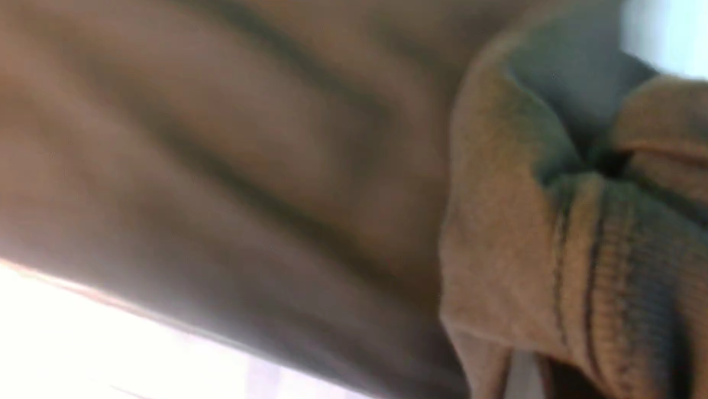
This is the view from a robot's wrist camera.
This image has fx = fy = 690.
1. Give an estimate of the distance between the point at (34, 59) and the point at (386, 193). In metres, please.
approximately 0.190 m
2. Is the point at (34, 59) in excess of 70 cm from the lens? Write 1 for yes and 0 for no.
0
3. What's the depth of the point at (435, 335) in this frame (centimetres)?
approximately 29.4 cm
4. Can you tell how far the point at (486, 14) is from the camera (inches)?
approximately 11.2 in
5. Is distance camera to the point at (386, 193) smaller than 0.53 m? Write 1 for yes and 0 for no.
1
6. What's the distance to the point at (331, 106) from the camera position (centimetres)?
approximately 30.2 cm
